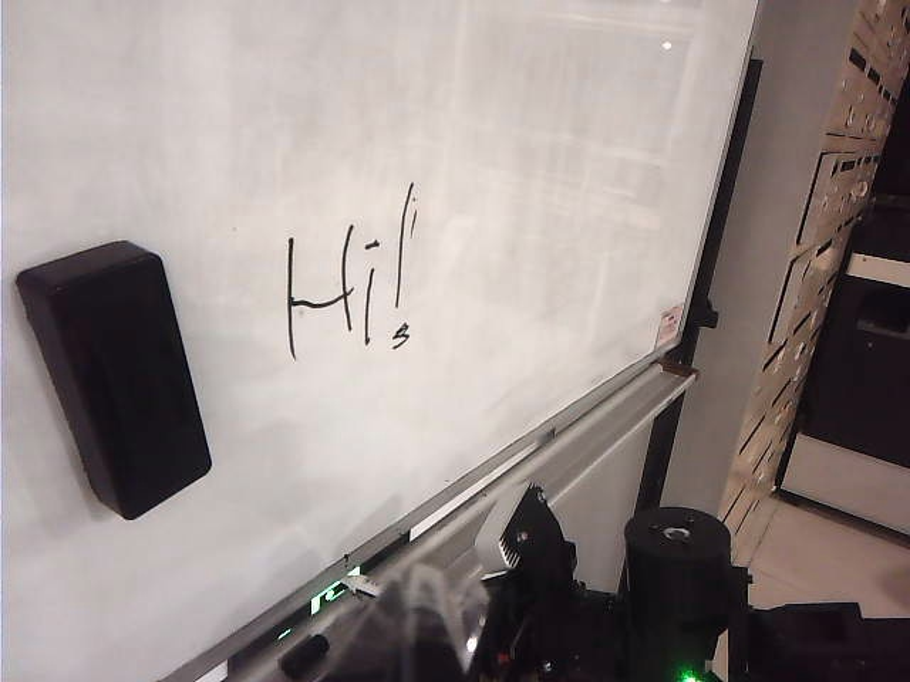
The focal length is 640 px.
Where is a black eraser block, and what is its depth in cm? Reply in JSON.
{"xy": [115, 374], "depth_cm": 27.9}
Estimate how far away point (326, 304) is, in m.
0.41
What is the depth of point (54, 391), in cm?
28.7
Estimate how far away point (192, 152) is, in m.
0.30
